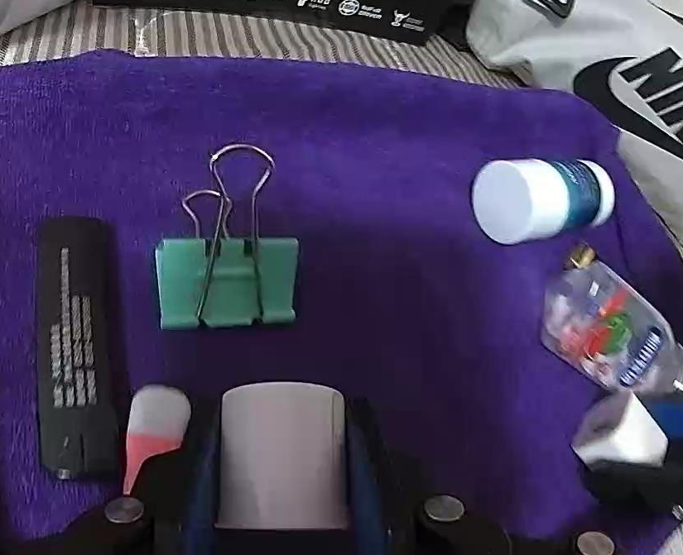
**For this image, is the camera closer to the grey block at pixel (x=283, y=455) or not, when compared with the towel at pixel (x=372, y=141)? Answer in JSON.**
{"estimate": true}

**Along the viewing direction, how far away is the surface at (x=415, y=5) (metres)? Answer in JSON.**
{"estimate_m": 0.281}

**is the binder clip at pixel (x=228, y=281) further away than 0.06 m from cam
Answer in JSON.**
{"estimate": true}

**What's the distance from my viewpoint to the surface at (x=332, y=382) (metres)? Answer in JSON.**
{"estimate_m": 0.157}

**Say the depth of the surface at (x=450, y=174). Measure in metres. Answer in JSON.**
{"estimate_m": 0.231}

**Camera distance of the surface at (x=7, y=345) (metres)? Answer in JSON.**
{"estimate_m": 0.121}

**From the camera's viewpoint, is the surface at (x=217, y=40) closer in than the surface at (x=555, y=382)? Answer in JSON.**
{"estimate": false}

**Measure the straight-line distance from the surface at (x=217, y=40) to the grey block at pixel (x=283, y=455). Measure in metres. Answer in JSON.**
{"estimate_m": 0.218}

